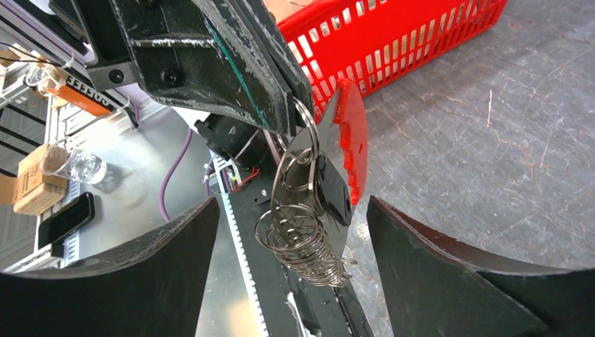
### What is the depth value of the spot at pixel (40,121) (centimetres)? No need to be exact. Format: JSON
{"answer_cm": 164}

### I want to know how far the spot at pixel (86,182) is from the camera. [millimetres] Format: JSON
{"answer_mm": 677}

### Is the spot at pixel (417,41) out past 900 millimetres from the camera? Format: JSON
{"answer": false}

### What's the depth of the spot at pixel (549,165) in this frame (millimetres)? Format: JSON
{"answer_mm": 410}

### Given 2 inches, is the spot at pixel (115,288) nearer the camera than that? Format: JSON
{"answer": false}

